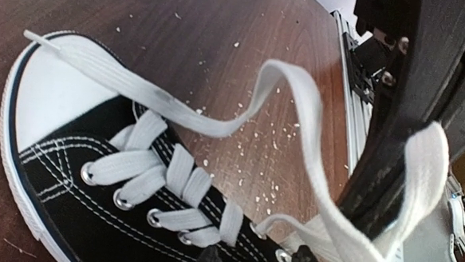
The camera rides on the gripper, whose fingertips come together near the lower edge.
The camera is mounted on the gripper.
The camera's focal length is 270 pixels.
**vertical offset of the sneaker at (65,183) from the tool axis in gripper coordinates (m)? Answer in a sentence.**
The gripper's vertical error to the sneaker at (65,183), expressed in its own frame, is 0.027m up.

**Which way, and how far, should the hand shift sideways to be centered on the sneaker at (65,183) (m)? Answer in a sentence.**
The horizontal offset in the image from the tool tip to the sneaker at (65,183) is 0.077m left.

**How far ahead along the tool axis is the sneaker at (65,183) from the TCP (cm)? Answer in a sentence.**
The forward distance from the fingertips along the tool axis to the sneaker at (65,183) is 0.5cm.

